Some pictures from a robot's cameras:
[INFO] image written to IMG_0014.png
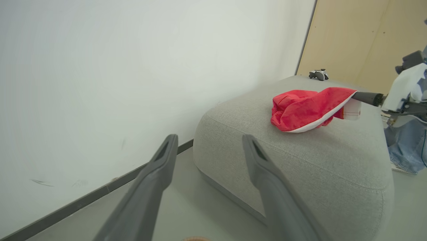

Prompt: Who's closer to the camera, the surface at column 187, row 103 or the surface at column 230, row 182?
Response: the surface at column 230, row 182

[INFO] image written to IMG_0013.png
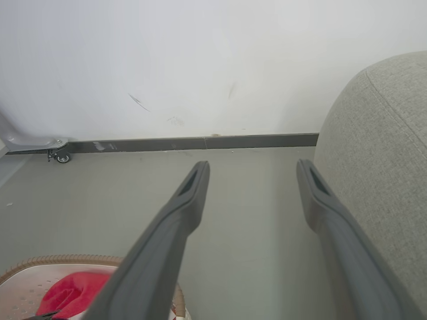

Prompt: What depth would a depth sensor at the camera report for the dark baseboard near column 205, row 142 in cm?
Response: 74.4 centimeters

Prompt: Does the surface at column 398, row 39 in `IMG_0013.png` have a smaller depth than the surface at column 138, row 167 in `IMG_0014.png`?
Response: yep

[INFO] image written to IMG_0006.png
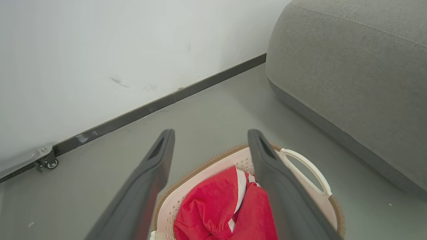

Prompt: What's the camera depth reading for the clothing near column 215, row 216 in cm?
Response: 37.6 centimeters

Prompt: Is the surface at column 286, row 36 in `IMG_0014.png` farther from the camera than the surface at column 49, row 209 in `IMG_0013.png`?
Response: yep

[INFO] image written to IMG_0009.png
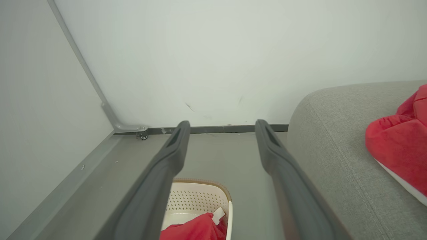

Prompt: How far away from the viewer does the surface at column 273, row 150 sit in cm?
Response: 8.3 centimeters

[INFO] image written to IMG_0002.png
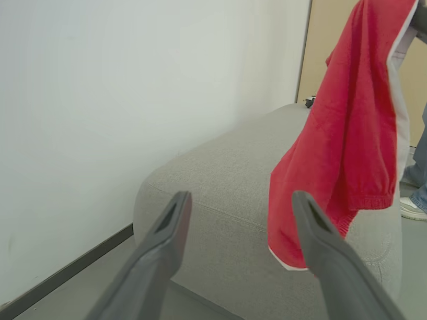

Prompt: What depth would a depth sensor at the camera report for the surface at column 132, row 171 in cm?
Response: 92.3 centimeters

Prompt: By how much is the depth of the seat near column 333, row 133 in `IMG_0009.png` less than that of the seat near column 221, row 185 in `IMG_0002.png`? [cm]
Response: 21.2 centimeters

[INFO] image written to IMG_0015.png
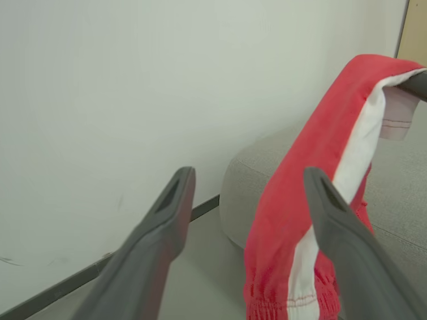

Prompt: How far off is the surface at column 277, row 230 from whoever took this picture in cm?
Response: 15.9 centimeters

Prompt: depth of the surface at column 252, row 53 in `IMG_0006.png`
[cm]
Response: 87.0 centimeters

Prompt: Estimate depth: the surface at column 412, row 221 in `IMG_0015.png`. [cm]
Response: 42.6 centimeters

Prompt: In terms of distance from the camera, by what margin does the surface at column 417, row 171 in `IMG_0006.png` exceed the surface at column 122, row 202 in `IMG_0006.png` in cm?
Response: 27.5 centimeters

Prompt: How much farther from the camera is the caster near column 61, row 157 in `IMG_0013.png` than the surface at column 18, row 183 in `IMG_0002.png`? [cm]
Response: 17.9 centimeters

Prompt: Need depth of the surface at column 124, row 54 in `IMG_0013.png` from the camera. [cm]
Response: 60.6 centimeters

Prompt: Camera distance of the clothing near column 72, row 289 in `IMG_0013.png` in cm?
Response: 36.6 centimeters

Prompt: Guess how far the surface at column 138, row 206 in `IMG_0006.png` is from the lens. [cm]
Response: 6.3 centimeters

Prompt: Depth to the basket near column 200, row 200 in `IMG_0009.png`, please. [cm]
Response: 57.5 centimeters

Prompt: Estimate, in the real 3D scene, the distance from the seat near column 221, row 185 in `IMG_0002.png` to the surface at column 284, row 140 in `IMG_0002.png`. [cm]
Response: 32.7 centimeters

